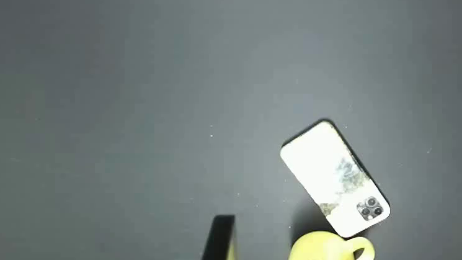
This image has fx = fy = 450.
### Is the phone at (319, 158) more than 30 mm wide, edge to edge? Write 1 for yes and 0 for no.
1

